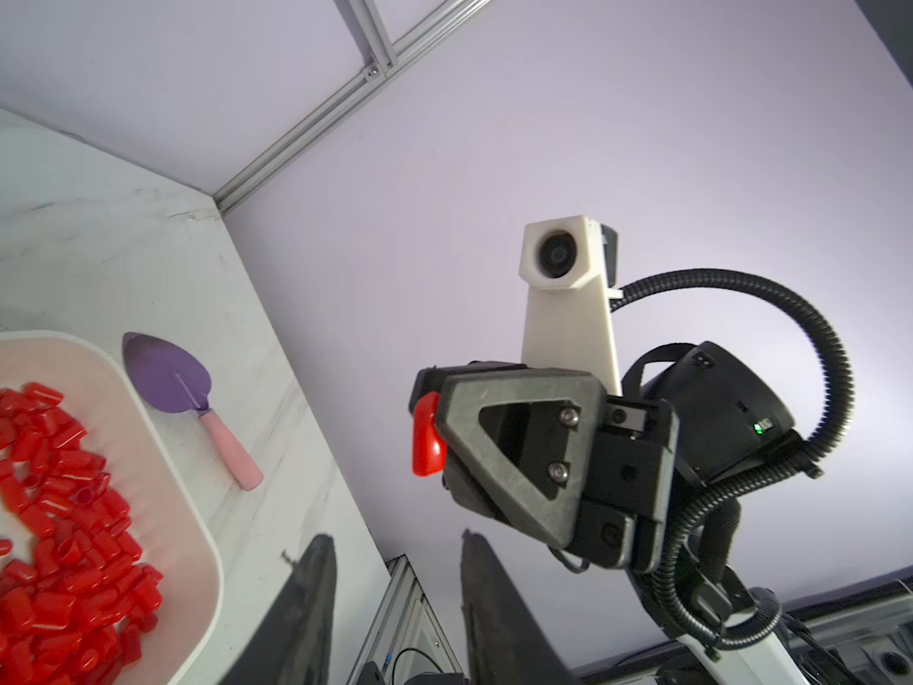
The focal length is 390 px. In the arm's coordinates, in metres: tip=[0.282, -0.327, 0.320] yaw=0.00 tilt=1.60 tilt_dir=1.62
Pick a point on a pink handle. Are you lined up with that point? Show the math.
Pink handle: at (231, 450)
Going straight down, the gripper lands: below the picture
Offset right in the picture ≈ 0.062 m
Offset up in the picture ≈ 0.289 m
Picture right, in the arm's axes = (cos(yaw), sin(yaw)) = (cos(0.00), sin(0.00)) = (1.000, 0.000)
Picture up, in the arm's axes = (-sin(yaw), cos(yaw)) = (0.000, 1.000)
Move = offset right × picture right + offset up × picture up = 0.062 × (1.000, 0.000) + 0.289 × (0.000, 1.000) = (0.062, 0.289) m
New position = tip + move = (0.282, -0.327) + (0.062, 0.289) = (0.344, -0.038) m
Distance to move = √(0.062² + 0.289²) = 0.296 m
Lined up (within 0.02 m)? 0.296 ≥ 0.02, so no
